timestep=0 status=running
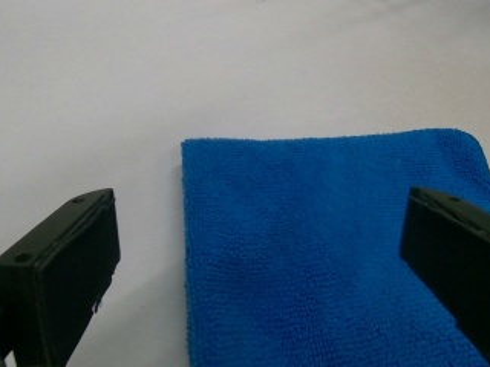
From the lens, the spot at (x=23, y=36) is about 20.0 centimetres away.
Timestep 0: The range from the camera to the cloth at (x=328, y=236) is 14.8 centimetres.
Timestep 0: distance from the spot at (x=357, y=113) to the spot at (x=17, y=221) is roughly 19.3 centimetres
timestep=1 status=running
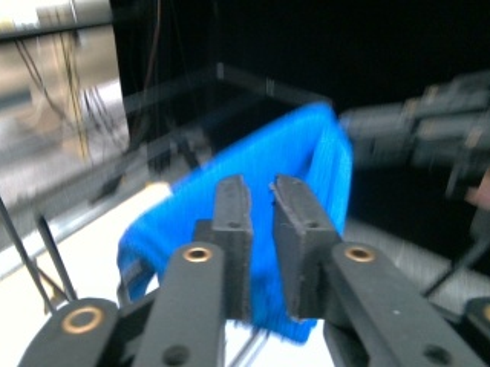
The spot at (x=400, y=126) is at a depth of 20.1 centimetres.
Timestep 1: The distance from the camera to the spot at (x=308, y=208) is 8.6 centimetres.
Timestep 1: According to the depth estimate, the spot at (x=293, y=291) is 8.1 centimetres from the camera.
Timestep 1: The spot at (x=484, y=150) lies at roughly 18.6 centimetres from the camera.
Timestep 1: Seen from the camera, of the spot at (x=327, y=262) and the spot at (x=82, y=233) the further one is the spot at (x=82, y=233).
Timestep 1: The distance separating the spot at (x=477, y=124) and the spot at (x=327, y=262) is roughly 17.0 centimetres.
